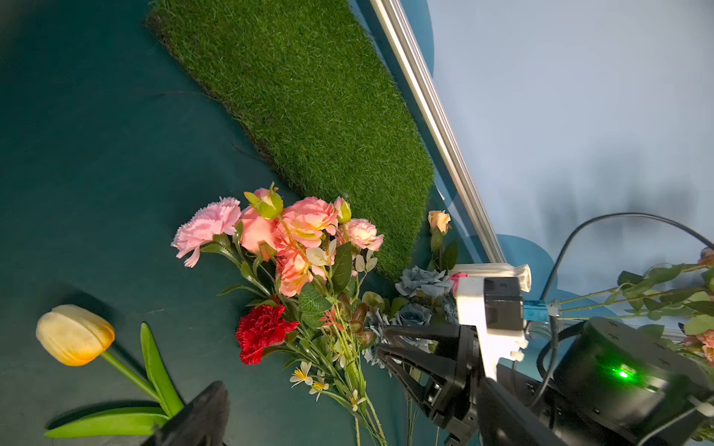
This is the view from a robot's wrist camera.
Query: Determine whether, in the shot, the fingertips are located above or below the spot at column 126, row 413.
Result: In the shot, the fingertips are above the spot at column 126, row 413.
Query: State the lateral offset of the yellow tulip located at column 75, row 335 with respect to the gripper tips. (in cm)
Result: Close to 20.5 centimetres left.
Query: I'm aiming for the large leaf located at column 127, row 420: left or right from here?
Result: I'm going with left.
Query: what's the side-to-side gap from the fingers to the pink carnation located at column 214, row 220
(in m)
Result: 0.123 metres left, approximately.
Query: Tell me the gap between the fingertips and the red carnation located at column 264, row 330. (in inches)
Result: My estimate: 7.4 inches.
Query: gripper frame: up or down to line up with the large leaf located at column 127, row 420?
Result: For pointing at the large leaf located at column 127, row 420, the required vertical shift in gripper coordinates is down.
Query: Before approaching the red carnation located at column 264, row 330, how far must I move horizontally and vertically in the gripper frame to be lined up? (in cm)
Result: It's 9.0 centimetres left and 10.4 centimetres down in the gripper's frame.
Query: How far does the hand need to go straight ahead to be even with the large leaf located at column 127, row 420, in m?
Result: Looks like 0.064 metres.
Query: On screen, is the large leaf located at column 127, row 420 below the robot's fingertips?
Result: Yes.
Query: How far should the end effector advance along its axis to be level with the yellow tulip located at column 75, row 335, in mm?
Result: 73 millimetres from the fingertips.
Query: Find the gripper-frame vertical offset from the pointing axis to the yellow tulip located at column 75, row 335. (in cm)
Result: The gripper's vertical error to the yellow tulip located at column 75, row 335, expressed in its own frame, is 5.3 centimetres down.
